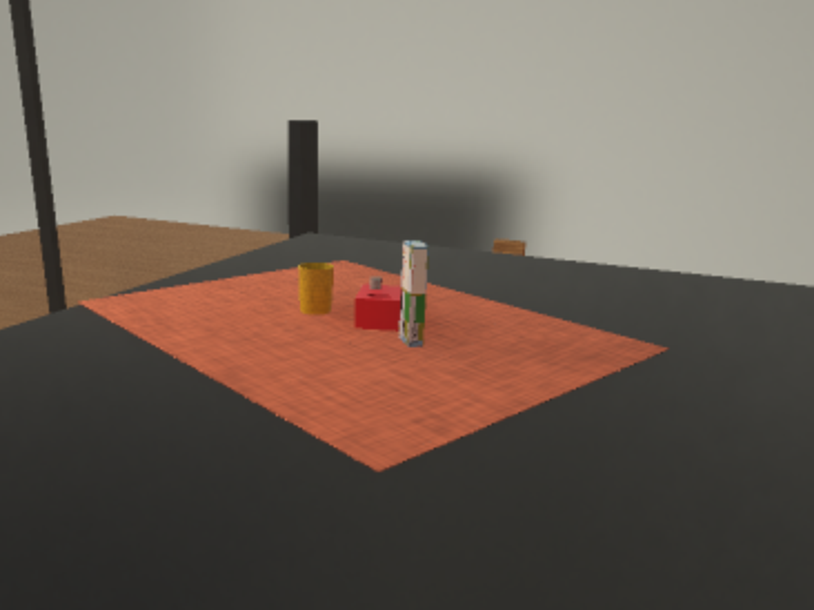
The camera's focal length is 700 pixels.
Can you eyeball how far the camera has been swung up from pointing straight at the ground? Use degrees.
75
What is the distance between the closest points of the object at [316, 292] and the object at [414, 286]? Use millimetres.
105
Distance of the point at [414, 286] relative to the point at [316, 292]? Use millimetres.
139
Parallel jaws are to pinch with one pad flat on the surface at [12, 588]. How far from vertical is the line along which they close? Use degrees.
0
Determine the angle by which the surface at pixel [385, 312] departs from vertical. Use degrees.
1
